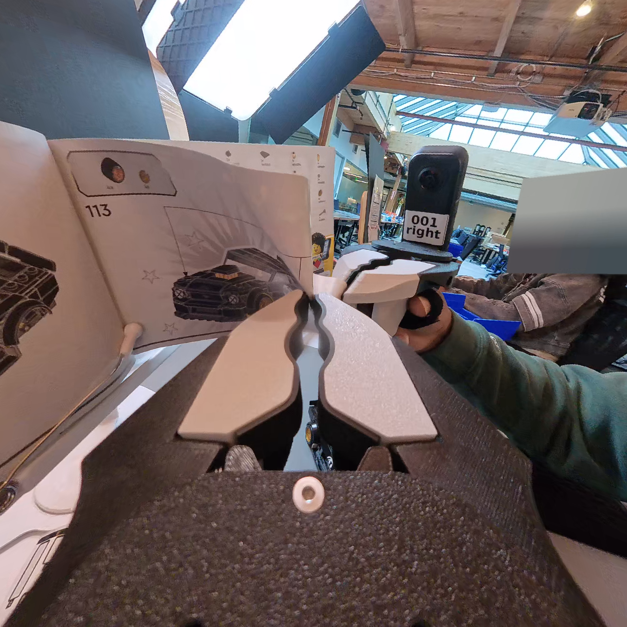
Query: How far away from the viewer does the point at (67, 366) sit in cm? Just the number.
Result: 12.6
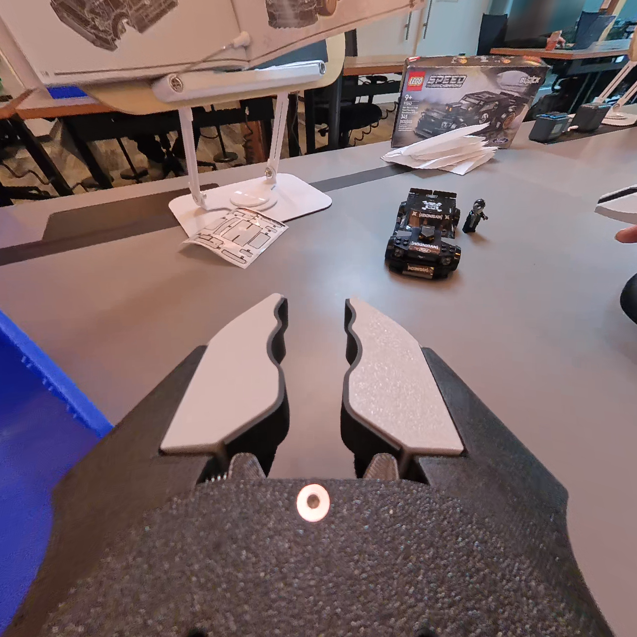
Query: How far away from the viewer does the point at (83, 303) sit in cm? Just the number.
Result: 27.5
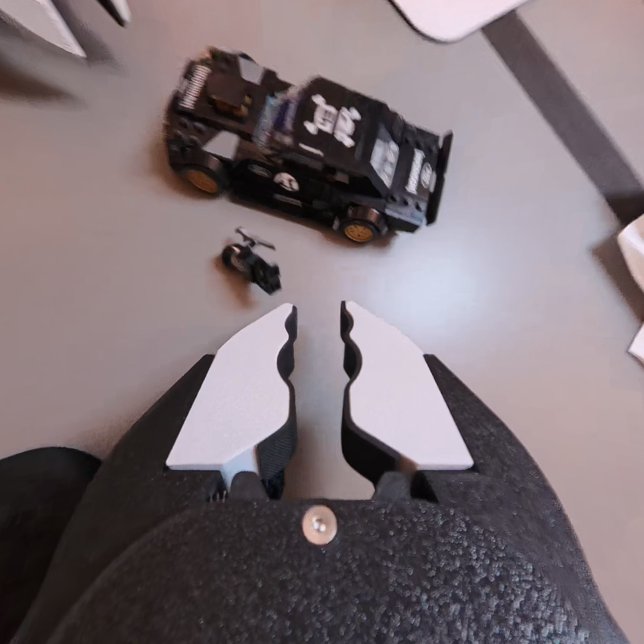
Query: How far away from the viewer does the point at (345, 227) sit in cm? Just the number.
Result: 17.5
